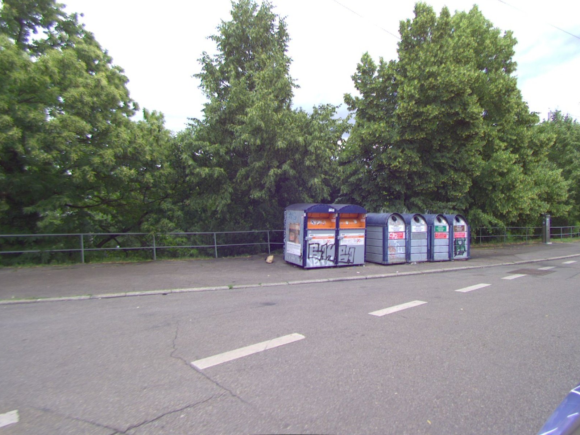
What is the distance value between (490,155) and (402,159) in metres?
7.55

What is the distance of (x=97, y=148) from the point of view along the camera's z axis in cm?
1119

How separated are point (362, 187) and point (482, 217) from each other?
20.7 feet

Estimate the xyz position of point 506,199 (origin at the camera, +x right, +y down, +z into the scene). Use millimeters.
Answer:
(10899, -891, 17926)

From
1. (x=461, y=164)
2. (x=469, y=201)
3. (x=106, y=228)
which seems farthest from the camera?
(x=469, y=201)

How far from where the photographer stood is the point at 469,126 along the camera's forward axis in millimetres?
15623

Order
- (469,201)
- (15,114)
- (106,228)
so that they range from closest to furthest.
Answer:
1. (15,114)
2. (106,228)
3. (469,201)

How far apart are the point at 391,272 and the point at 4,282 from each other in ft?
32.3

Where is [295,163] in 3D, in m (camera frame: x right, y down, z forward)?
(0.19, -1.74, 12.05)

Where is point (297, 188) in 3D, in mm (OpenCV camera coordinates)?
(289, -1018, 12963)

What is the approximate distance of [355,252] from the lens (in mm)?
11459

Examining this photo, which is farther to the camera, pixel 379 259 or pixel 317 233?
pixel 379 259

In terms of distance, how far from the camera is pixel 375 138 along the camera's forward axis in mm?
16100

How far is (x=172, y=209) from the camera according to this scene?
1221 cm

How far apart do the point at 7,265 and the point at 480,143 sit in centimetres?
1979

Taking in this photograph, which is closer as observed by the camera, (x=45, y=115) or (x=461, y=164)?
(x=45, y=115)

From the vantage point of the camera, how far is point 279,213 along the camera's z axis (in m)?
13.7

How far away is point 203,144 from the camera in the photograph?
12344 mm

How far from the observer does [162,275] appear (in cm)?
966

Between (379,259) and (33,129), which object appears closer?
(33,129)

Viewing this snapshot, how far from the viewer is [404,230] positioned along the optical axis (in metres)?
12.1

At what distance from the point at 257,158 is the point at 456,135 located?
30.6ft

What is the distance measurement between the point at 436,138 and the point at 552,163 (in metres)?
14.9
